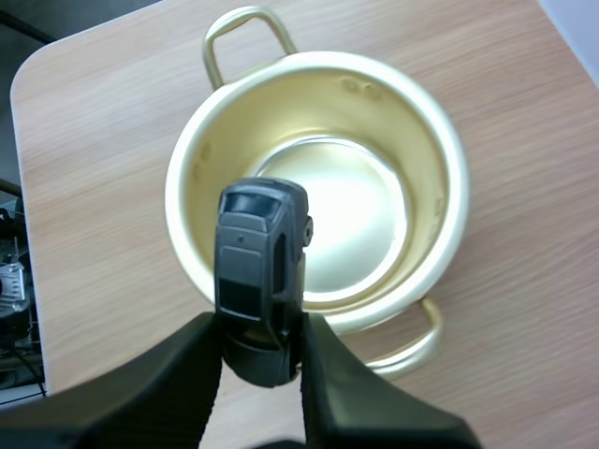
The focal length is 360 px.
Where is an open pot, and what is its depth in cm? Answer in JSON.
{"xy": [393, 112], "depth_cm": 21.8}
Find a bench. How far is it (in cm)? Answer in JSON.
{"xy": [524, 309], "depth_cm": 22.9}
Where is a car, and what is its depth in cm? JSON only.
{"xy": [257, 281], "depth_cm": 10.1}
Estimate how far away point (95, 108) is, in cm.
30.9
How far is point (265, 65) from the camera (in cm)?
21.8
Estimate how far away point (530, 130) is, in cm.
25.7
